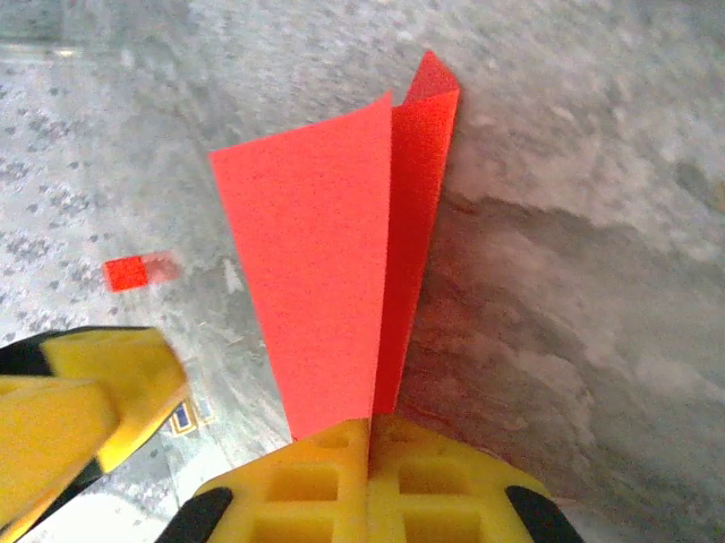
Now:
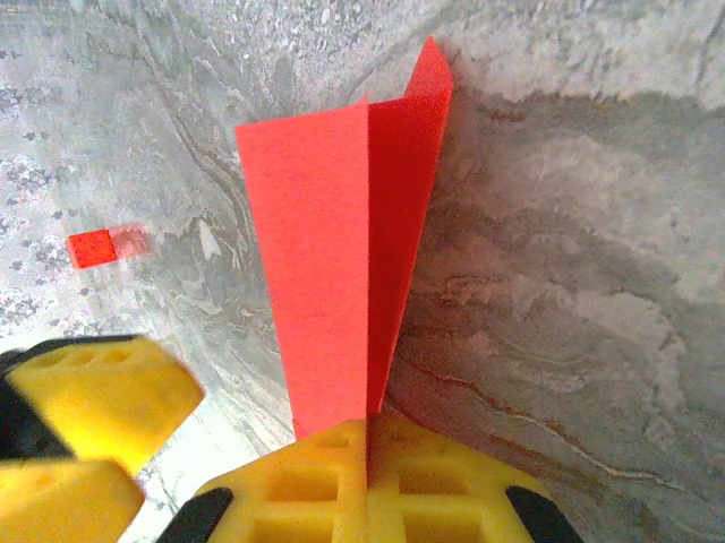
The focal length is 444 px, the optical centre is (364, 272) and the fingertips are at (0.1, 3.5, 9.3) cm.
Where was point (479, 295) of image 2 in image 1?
[448, 346]
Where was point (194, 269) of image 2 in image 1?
[218, 301]
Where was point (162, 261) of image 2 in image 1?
[189, 291]
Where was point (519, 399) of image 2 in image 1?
[480, 434]
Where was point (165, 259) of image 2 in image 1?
[192, 289]
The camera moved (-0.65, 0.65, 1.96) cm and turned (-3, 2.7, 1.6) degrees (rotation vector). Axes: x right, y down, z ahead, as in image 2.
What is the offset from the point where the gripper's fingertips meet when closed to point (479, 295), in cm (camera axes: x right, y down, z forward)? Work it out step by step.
In image 1: (448, 346)
Lens distortion: small
Without the rotation = (448, 346) rotated by (3, -2.7, -1.6) degrees = (428, 320)
Shift in x = 428 - 479 = -51 px
Pixels from centre = 428 - 364 = 64 px
Depth = (focal length × move right - pixels from centre × move ahead) / shift = (444 × (-0.65) - 64 × 1.96) / (-51) = (-288.6 - 125.44) / (-51) = -414.04 / (-51) = 8.1 cm
Right of the camera = (x - centre x) × depth / focal length = (479 - 364) × 8.1 / 444 = 2.1 cm
Down from the camera = (y - centre y) × depth / focal length = (295 - 272) × 8.1 / 444 = 0.4 cm
From the fingertips = (right, down, depth) - fingertips = (2.1, 0.4, 8.1) - (0.1, 3.5, 9.3) = (2.0, -3.1, -1.2) cm
Between the fingers? no
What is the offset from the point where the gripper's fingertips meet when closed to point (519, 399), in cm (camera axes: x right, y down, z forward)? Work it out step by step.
In image 1: (480, 434)
Lens distortion: small
Without the rotation = (480, 434) rotated by (3, -2.7, -1.6) degrees = (460, 404)
Shift in x = 460 - 519 = -59 px
Pixels from centre = 460 - 364 = 96 px
Depth = (focal length × move right - pixels from centre × move ahead) / shift = (444 × (-0.65) - 96 × 1.96) / (-59) = (-288.6 - 188.16) / (-59) = -476.76 / (-59) = 8.1 cm
Right of the camera = (x - centre x) × depth / focal length = (519 - 364) × 8.1 / 444 = 2.8 cm
Down from the camera = (y - centre y) × depth / focal length = (399 - 272) × 8.1 / 444 = 2.3 cm
From the fingertips = (right, down, depth) - fingertips = (2.8, 2.3, 8.1) - (0.1, 3.5, 9.3) = (2.7, -1.2, -1.2) cm
Between the fingers? maybe
